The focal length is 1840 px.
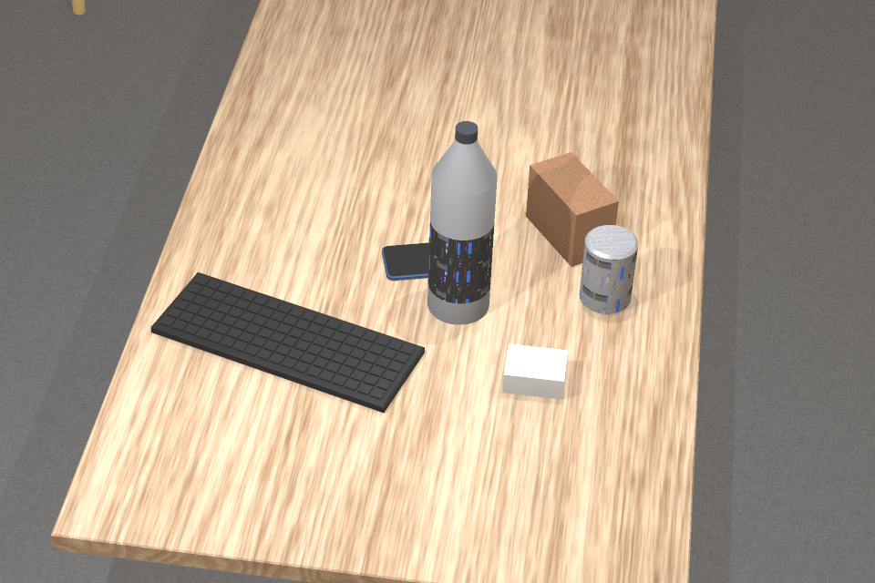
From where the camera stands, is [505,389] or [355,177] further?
[355,177]

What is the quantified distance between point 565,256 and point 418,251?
0.215 metres

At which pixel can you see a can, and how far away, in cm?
(608, 269), 255.6 cm

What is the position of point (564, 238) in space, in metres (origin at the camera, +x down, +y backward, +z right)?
(-0.078, -2.681, 0.185)

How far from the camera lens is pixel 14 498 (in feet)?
10.265

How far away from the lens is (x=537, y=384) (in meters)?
2.473

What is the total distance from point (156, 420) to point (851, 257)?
5.686ft

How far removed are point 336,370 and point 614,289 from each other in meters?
0.409

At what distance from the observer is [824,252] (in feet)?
12.058

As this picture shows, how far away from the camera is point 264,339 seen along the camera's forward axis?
253.3 centimetres

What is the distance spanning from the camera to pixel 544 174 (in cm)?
269.3

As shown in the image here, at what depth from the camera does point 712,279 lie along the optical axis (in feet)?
11.829

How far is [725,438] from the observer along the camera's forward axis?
3282 mm

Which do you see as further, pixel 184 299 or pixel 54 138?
pixel 54 138

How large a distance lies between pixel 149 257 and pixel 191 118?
18.08 inches

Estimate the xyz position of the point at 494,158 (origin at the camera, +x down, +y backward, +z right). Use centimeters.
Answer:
(-20.9, -288.1, 8.9)

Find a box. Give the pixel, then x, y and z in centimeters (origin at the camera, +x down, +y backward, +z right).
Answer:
(568, 204), at (-12.5, -264.2, 18.7)

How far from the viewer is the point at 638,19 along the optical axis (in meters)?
3.187

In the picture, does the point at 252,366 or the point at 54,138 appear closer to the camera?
the point at 252,366
